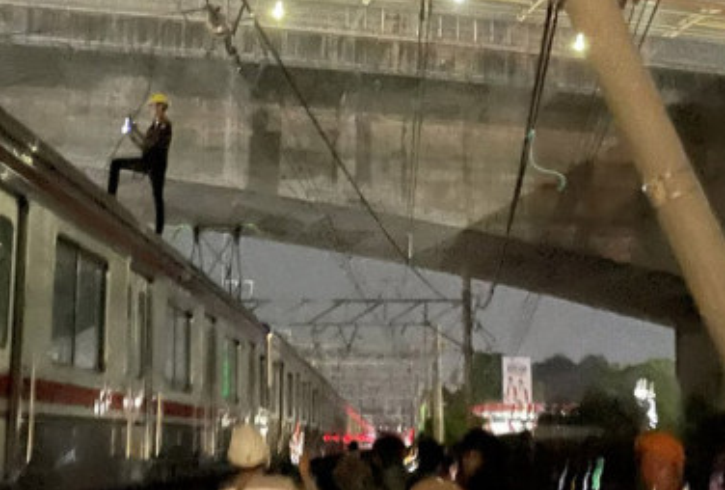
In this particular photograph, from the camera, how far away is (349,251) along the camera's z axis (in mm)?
29313

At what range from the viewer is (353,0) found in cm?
2085

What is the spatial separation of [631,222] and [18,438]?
699 inches

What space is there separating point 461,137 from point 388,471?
1372 centimetres

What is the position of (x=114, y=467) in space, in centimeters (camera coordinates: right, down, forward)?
(-167, 149, 821)

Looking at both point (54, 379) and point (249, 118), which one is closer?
point (54, 379)

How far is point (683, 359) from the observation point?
28117 millimetres

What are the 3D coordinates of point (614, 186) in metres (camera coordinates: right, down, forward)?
(4.59, -1.08, 22.15)

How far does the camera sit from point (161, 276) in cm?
981

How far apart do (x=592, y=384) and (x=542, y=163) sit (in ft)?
41.2

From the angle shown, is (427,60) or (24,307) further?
(427,60)

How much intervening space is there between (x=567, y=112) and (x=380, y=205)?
3750 mm

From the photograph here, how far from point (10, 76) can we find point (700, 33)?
13153 millimetres

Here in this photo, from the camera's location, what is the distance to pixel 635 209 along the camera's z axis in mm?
22264

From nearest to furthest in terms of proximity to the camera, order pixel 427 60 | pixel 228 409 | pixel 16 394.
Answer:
pixel 16 394 < pixel 228 409 < pixel 427 60

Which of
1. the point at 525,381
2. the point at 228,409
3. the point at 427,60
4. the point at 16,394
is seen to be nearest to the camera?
the point at 16,394

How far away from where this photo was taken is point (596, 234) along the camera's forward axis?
22.6 metres

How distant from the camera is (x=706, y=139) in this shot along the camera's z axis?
68.8 ft

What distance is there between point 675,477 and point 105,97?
17440mm

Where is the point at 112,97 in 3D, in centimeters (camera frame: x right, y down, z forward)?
(-426, -251, 2040)

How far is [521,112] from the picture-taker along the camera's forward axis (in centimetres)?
2155

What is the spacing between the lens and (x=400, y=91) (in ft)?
69.8
